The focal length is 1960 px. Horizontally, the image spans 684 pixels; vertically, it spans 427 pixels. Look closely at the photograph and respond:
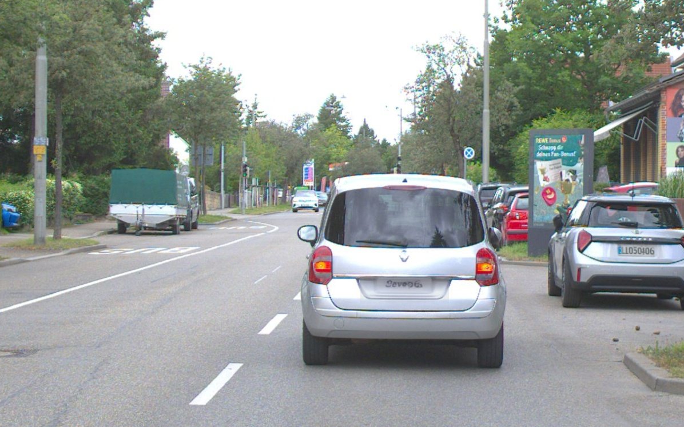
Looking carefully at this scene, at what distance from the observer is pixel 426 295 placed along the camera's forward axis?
49.5 feet

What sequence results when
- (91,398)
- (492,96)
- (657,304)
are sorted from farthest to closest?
(492,96)
(657,304)
(91,398)

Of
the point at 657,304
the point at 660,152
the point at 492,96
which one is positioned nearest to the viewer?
the point at 657,304

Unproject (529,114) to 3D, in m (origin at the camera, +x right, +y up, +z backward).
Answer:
(7.62, 3.99, -79.60)

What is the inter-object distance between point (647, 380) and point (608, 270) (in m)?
8.44

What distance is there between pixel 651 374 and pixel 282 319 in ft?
22.0

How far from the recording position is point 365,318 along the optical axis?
1508 centimetres

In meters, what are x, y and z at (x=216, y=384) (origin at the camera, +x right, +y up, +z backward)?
(-0.96, -1.30, -15.00)

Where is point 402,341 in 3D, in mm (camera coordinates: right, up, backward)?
(464, -975, -15034)

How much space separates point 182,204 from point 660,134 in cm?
1683

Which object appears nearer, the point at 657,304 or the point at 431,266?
the point at 431,266

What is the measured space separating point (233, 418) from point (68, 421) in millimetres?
1072

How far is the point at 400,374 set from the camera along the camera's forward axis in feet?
51.7

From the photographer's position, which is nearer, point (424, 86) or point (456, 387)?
point (456, 387)

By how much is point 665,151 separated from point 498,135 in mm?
14127

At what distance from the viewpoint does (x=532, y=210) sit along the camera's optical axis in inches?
1690

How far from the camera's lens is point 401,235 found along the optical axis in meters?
15.1

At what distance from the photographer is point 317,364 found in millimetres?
16627

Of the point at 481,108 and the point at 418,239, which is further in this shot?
the point at 481,108

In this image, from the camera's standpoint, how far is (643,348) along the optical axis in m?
18.5

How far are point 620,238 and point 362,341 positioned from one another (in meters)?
9.46

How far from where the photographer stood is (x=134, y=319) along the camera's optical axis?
21.5m

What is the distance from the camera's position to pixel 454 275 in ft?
49.5
